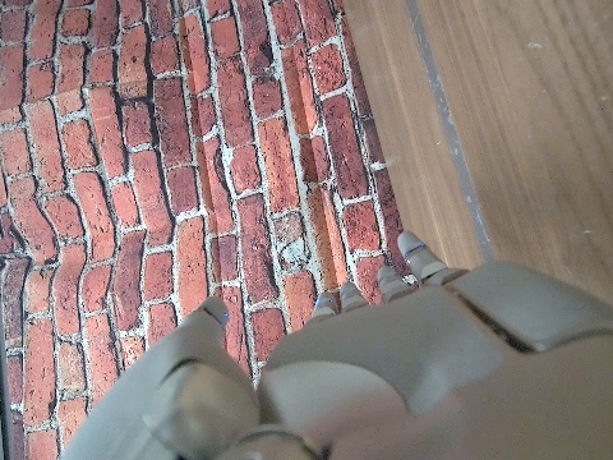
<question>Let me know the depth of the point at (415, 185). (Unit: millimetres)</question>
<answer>About 356 millimetres</answer>
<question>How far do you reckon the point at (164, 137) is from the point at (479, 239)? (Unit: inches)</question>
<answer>About 23.3 inches</answer>
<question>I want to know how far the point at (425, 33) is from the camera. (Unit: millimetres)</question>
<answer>About 234 millimetres</answer>
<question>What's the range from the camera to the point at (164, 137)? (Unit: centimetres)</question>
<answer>About 59.1 centimetres</answer>
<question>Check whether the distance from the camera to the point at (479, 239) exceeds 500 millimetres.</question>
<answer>No</answer>
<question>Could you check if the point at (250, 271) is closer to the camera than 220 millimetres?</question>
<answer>No</answer>
